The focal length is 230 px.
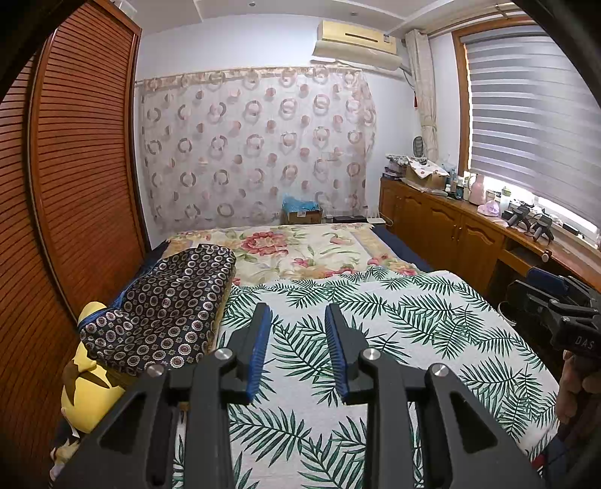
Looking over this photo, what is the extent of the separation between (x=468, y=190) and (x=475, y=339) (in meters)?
1.668

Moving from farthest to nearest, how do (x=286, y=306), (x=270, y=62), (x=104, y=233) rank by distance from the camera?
1. (x=270, y=62)
2. (x=104, y=233)
3. (x=286, y=306)

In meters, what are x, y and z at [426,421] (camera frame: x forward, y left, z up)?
(0.051, -0.042, -0.056)

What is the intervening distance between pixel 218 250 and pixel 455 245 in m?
1.563

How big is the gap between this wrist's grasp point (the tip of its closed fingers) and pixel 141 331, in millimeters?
260

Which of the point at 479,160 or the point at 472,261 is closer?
the point at 472,261

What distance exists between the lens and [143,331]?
0.250m

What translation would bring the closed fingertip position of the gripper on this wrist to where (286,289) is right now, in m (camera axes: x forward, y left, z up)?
(0.352, 0.026, -0.049)

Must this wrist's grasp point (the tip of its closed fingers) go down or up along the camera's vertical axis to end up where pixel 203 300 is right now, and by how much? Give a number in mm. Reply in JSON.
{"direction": "down", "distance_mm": 39}

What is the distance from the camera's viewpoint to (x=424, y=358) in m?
0.295

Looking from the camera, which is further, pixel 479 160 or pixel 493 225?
pixel 479 160

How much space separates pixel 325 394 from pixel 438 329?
24.0 centimetres

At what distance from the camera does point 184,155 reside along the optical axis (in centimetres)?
181.8

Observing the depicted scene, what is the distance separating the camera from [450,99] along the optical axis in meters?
1.452

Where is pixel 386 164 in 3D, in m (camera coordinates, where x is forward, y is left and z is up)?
(2.229, -0.936, 0.910)

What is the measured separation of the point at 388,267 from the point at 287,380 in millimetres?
930

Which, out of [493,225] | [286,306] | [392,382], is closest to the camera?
[392,382]

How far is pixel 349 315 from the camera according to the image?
40.3 centimetres

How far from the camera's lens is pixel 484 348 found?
280 millimetres

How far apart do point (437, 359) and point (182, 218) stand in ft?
7.481

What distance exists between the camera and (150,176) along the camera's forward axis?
181.4 centimetres

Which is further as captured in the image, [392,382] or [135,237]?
[135,237]

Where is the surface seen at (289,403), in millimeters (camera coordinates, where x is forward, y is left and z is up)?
(248, 13, -198)

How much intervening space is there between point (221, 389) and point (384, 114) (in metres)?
2.582

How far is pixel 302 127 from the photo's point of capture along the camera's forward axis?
1943 mm

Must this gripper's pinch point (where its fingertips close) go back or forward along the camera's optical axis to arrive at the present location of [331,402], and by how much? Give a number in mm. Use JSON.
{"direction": "forward", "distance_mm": 117}

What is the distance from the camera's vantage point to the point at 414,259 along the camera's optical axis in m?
1.160
